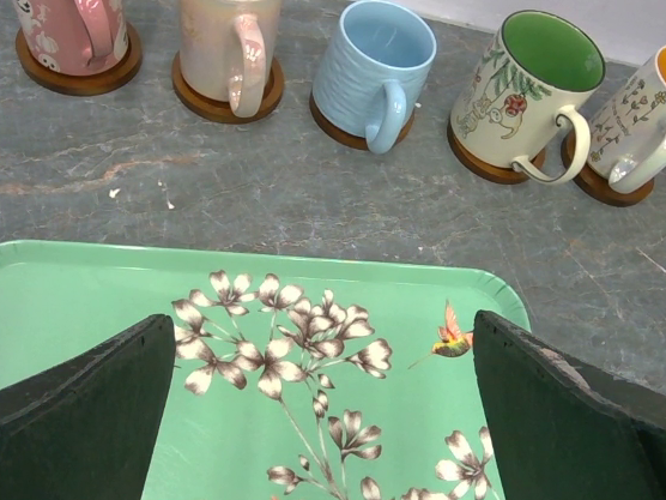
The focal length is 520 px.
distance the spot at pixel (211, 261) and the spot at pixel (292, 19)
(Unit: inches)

Approximately 12.7 in

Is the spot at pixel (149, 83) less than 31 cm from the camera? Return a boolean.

False

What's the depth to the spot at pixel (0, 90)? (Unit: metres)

Approximately 0.455 m

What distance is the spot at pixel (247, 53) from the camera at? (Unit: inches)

Approximately 15.8 in

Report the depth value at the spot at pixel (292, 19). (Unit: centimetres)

Approximately 58.6 cm

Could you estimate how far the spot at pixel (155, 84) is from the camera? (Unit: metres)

Approximately 0.497 m

